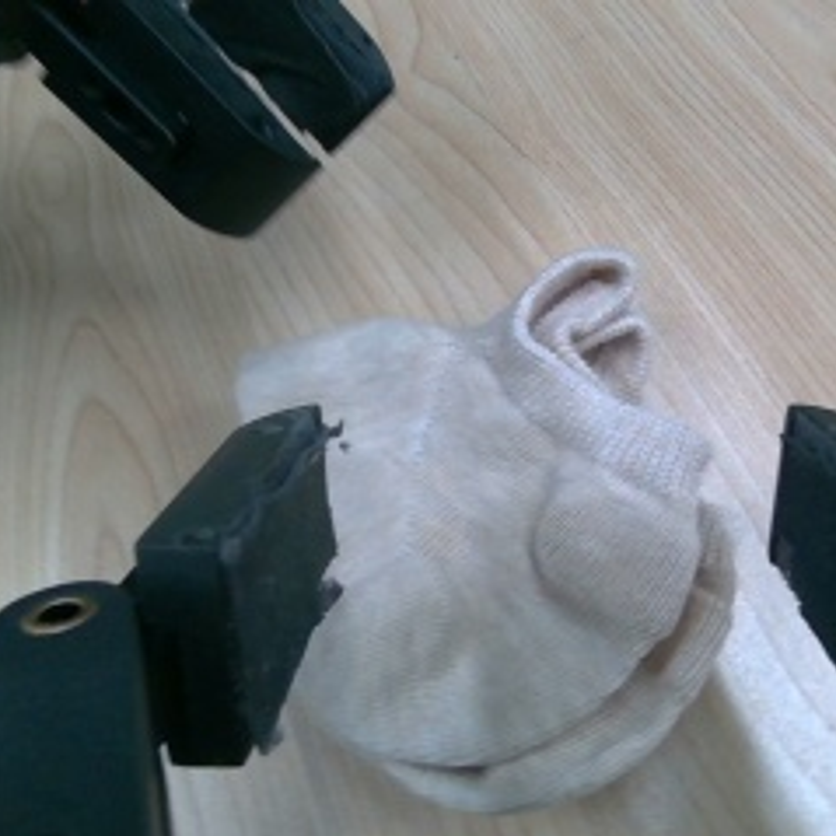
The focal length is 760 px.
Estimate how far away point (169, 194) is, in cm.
12.6
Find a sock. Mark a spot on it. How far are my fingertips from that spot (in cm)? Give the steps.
Where the fingertips would meet: at (552, 463), depth ≈ 11.2 cm
Sock: at (522, 592), depth ≈ 12.0 cm
Forward = object depth − fingertip depth = 12.0 − 11.2 = 0.8 cm
Right of the fingertips ≈ -0.4 cm
Down from the fingertips ≈ 2.1 cm
Distance = √(forward² + right² + down²) = √(0.8² + (-0.4)² + 2.1²) = 2.3 cm
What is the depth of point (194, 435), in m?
0.180
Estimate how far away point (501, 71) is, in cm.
23.6
